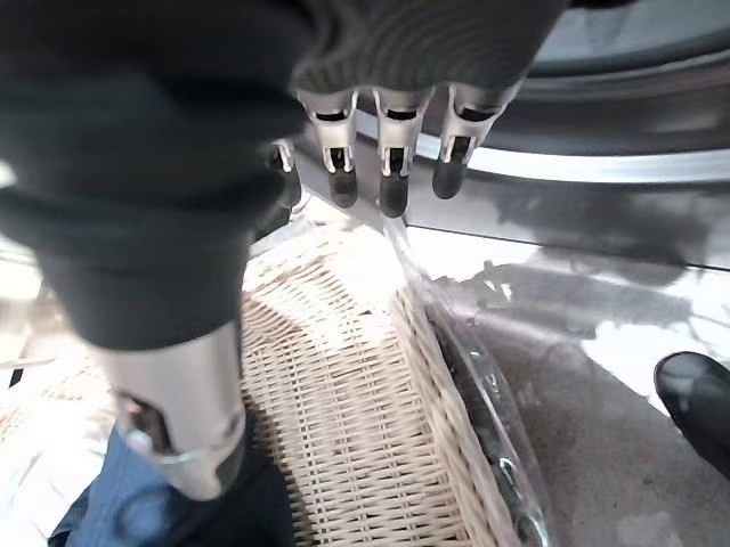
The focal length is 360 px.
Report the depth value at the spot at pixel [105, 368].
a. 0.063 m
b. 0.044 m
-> a
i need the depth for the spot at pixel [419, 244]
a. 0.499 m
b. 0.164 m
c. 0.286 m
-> a
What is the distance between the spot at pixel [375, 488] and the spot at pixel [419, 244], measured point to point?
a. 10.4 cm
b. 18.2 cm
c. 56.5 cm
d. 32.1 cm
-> d
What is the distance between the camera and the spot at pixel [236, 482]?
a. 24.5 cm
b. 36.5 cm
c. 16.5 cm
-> a
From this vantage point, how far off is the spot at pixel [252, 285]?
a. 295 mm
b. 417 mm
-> a
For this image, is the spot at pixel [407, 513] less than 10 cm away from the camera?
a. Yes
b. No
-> b
